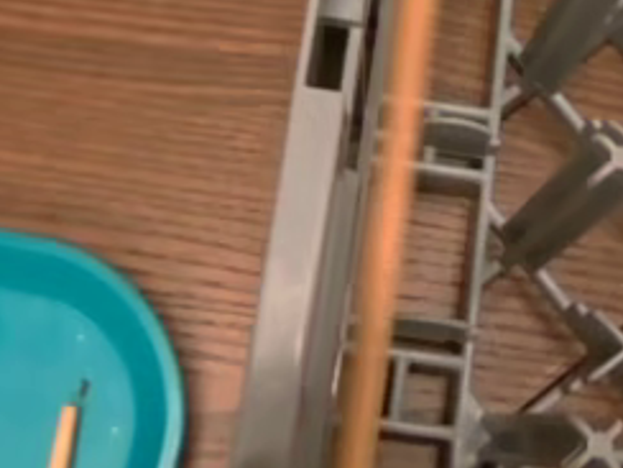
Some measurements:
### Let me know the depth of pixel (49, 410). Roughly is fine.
9 inches.

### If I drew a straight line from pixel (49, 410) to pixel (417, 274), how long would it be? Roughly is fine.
4 inches.

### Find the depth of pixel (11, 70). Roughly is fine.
10 inches.

